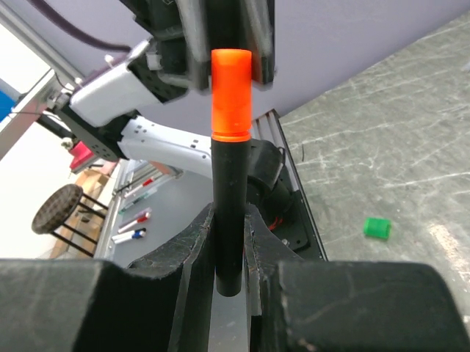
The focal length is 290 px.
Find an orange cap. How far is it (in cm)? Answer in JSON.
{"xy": [230, 62], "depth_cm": 10.0}
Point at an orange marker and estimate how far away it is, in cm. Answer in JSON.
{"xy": [230, 144], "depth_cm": 11.0}
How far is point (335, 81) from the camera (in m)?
0.677
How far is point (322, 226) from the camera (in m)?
0.455
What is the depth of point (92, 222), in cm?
204.5
